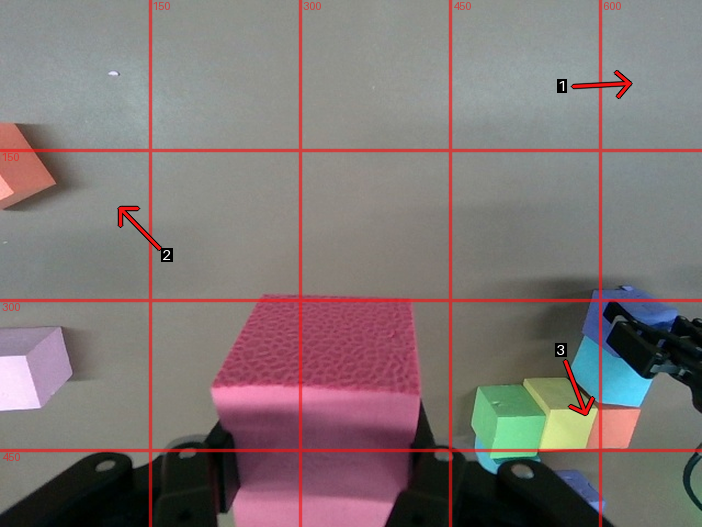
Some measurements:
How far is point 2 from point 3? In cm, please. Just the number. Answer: 55.5
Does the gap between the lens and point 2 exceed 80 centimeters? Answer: no
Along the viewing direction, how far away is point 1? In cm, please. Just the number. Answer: 43.6
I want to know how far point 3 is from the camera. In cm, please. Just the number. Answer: 49.3
